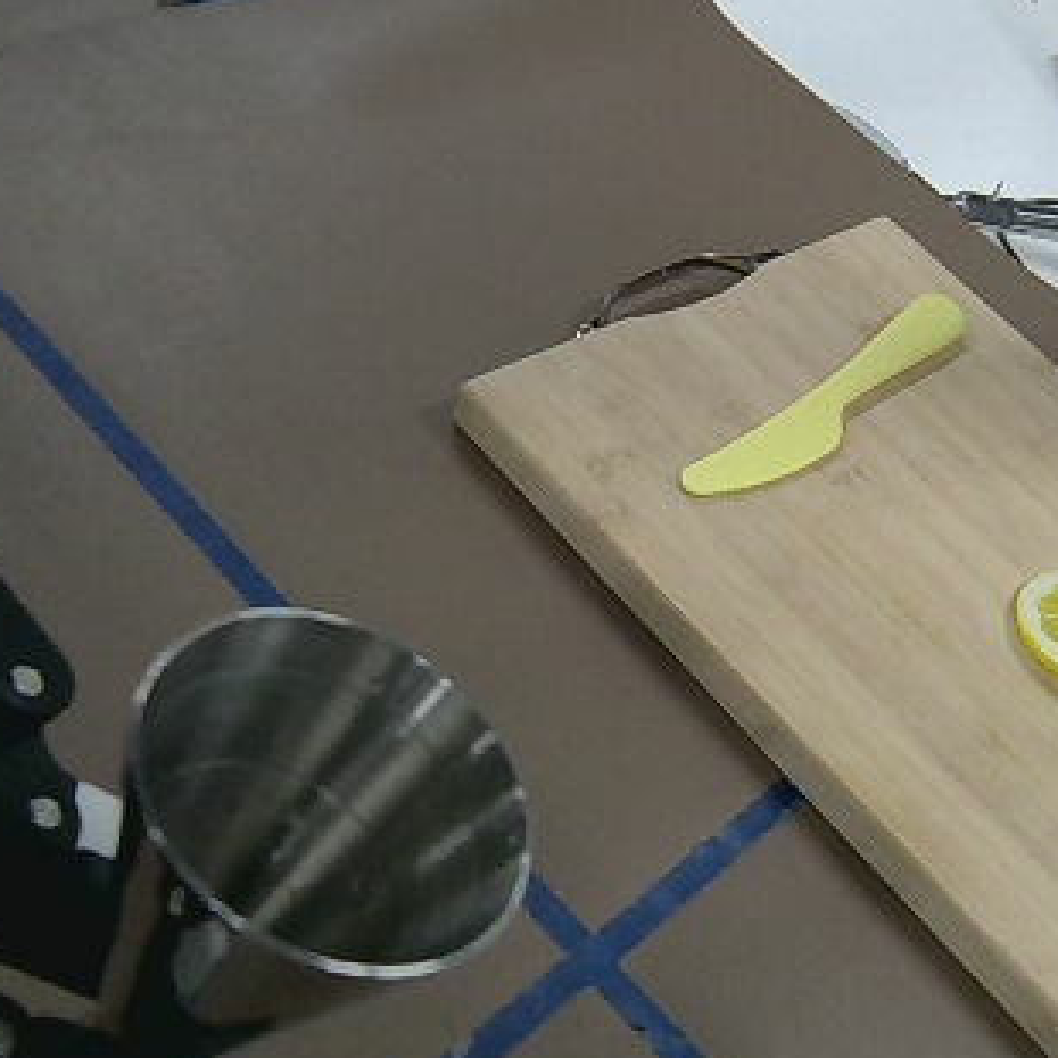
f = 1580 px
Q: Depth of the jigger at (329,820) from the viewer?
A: Estimated at 20.9 centimeters.
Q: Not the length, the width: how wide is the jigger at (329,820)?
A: I'd estimate 4.7 centimeters.
